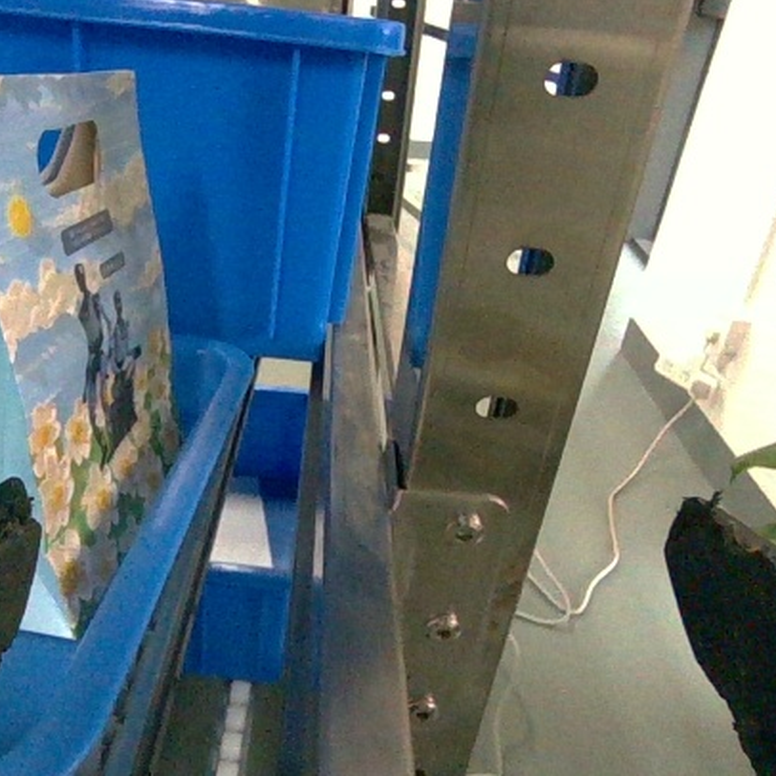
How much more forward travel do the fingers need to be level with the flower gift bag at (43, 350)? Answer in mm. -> ~98 mm
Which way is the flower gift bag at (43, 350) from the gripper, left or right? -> left
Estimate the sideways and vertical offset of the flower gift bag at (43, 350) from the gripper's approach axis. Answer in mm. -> 76 mm to the left and 36 mm down
